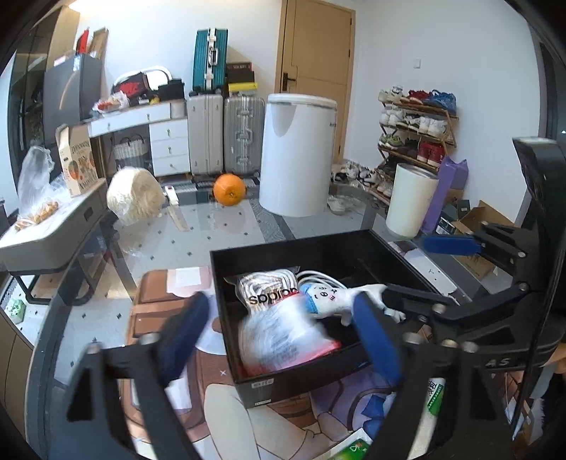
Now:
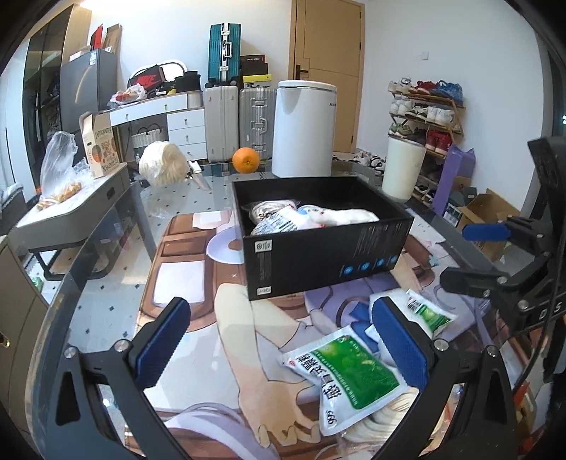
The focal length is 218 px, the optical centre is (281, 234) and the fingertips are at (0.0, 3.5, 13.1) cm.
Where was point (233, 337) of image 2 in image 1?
[232, 452]
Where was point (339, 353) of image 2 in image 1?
out of view
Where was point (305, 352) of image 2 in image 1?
out of view
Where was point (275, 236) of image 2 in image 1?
[278, 374]
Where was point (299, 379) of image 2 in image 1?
out of view
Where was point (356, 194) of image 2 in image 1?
[368, 252]
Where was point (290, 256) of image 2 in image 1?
[296, 379]
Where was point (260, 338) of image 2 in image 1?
[263, 452]
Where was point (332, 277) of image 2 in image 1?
[342, 375]
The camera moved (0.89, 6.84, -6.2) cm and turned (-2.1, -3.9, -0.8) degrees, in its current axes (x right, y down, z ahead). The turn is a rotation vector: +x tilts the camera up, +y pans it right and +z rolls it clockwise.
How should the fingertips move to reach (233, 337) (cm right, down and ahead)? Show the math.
Same point in image 1: (232, 452)
Lens distortion: too large to triangulate
Estimated depth ≈ 16.4 cm
Right of the camera ≈ -4.0 cm
Down from the camera ≈ 8.5 cm
Offset = (right, down, depth) - fingertips = (-4.0, 8.5, 16.4) - (0.0, 3.5, 13.1) = (-4.0, 5.0, 3.3) cm
Would closing now pinch that exact spot? no
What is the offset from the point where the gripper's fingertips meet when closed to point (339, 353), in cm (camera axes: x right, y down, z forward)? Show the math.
Same point in image 1: out of view, so can't triangulate
Estimated depth ≈ 14.1 cm
Right of the camera ≈ 4.3 cm
Down from the camera ≈ 8.8 cm
Offset = (right, down, depth) - fingertips = (4.3, 8.8, 14.1) - (0.0, 3.5, 13.1) = (4.3, 5.3, 1.0) cm
Would closing now pinch that exact spot? no
